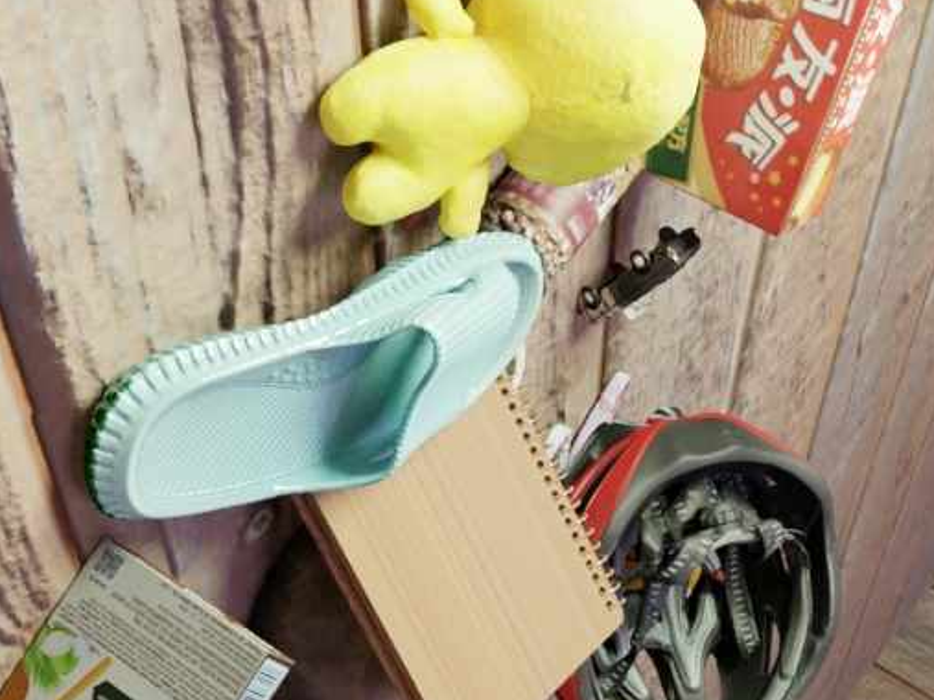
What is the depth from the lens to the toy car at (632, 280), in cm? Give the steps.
Edges: (583, 315), (695, 228)
Actual span across the line of sight: about 9.0 cm
Apparent span = sqrt((695 - 583)^2 + (315 - 228)^2) = 142 px
Focal length: about 1690 px
Depth = focal length * actual span / apparent span = 1690 * 9.0 / 142 = 107.1 cm
